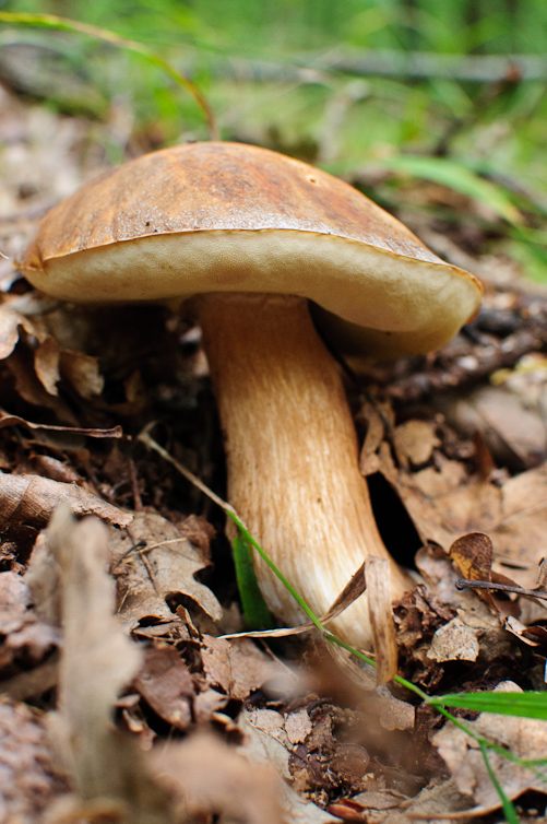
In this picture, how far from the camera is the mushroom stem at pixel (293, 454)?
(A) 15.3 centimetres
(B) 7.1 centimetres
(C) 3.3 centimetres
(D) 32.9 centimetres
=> (A) 15.3 centimetres
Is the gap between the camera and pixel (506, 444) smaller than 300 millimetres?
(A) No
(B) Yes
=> (B) Yes
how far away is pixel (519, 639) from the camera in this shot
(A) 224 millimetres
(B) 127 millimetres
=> (B) 127 millimetres
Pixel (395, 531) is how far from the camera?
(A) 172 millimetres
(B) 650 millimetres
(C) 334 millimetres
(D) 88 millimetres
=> (A) 172 millimetres
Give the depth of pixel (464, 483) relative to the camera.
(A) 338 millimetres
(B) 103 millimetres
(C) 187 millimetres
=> (C) 187 millimetres
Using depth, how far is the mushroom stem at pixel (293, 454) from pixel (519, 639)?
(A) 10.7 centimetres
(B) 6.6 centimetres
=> (B) 6.6 centimetres
